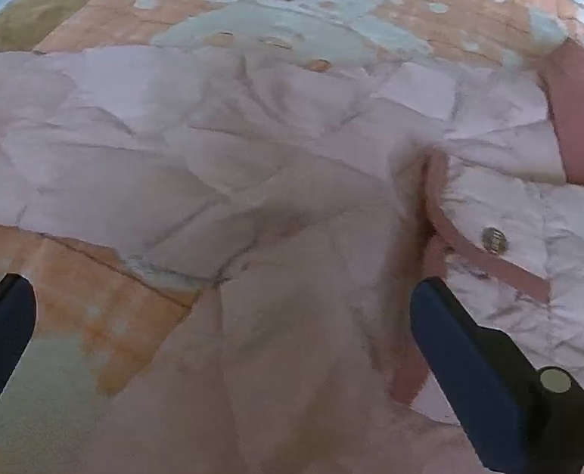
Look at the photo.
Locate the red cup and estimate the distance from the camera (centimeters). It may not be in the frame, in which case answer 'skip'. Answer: skip
